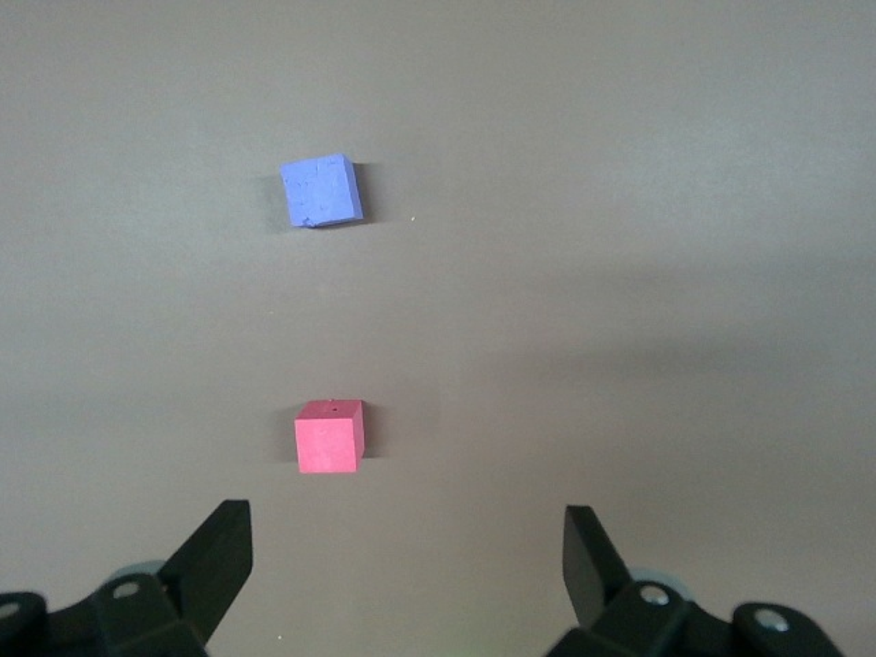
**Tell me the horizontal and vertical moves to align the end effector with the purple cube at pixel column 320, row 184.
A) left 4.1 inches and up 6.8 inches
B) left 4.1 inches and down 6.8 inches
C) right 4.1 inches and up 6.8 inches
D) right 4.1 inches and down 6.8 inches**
A)

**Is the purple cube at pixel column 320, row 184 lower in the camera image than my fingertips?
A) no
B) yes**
A)

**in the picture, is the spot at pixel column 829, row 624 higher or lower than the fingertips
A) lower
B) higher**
A)

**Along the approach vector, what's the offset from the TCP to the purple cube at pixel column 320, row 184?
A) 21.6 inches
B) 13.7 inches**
B)

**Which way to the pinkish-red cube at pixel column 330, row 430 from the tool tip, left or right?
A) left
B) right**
A)

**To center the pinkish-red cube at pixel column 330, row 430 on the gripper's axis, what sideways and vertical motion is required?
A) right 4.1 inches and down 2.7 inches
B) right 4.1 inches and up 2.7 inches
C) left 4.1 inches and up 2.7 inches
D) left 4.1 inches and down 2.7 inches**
D)

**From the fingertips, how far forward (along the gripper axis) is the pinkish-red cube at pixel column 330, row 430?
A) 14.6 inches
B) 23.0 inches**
A)

